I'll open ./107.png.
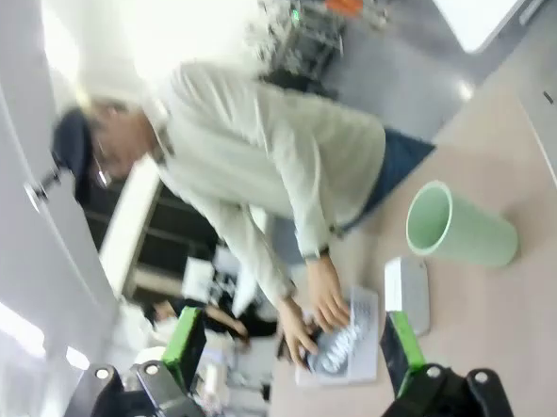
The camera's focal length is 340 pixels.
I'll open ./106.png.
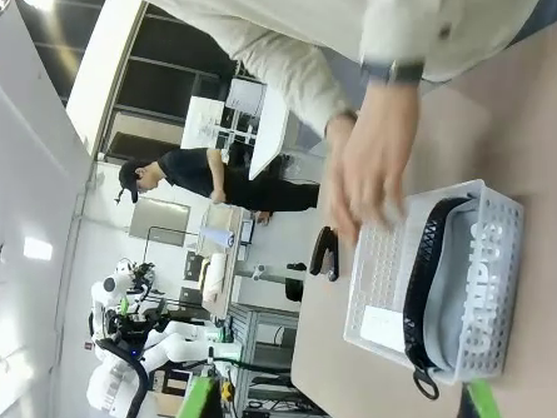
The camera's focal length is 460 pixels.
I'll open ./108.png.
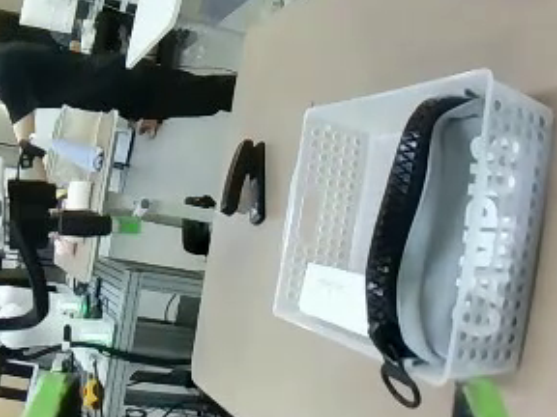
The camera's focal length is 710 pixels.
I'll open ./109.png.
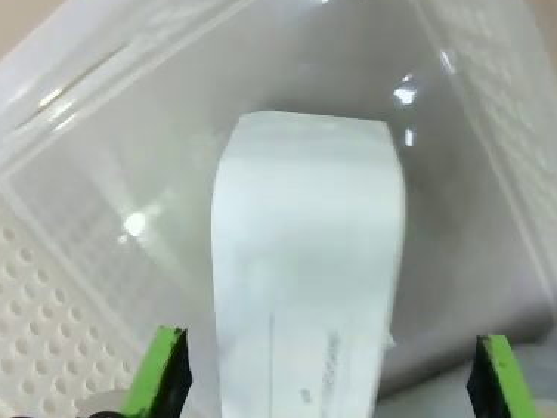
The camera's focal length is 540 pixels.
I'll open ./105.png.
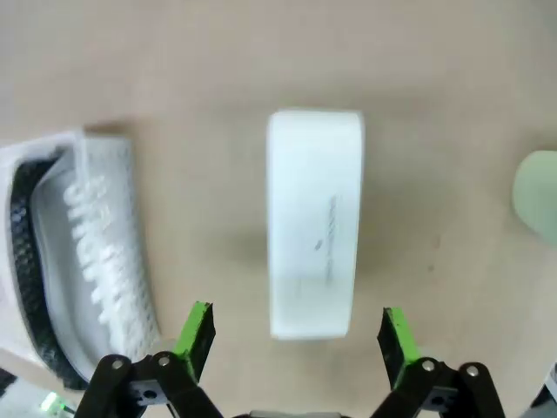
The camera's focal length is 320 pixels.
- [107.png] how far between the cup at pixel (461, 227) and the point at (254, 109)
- 49.3 cm
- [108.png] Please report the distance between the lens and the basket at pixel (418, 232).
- 52.5 cm
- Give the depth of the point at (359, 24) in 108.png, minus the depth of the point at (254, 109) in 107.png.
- 19.4 cm
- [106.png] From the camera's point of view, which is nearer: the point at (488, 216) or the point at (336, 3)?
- The point at (488, 216)
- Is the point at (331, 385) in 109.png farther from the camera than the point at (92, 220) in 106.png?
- No
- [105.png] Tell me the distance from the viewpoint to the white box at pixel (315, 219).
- 17.2 cm
